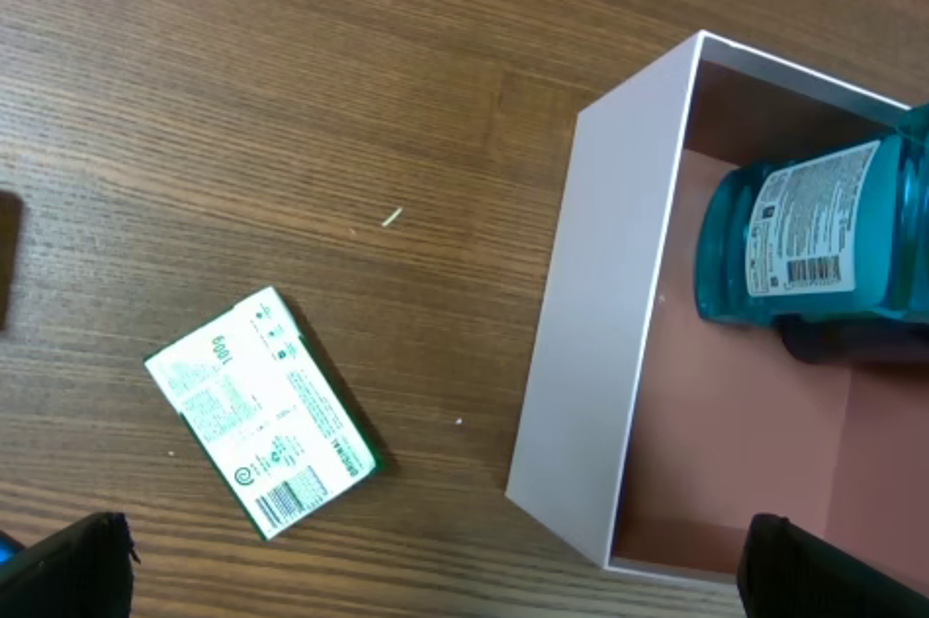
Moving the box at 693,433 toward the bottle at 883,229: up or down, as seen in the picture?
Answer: up
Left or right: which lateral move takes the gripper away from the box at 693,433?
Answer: left
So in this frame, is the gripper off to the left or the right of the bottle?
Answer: left
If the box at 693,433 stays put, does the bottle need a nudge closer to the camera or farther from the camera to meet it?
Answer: farther
